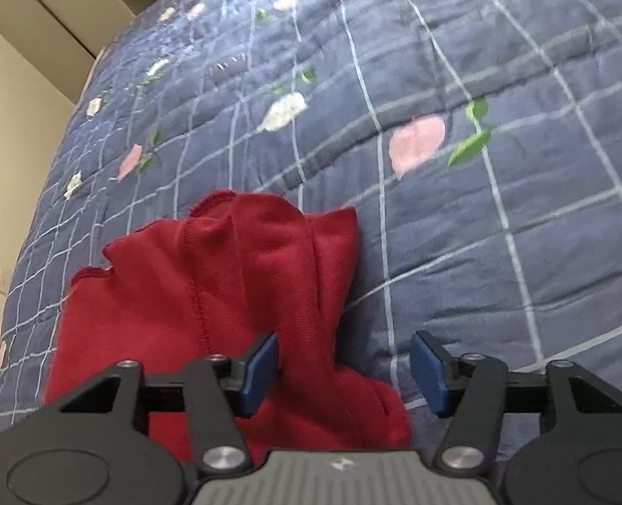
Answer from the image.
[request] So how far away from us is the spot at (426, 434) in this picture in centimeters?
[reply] ~16.4 cm
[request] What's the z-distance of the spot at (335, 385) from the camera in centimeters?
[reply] ~15.9 cm
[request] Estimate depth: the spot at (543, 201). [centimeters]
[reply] ~18.2 cm
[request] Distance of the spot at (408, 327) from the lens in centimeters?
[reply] ~19.0 cm
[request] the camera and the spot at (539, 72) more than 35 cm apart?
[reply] no
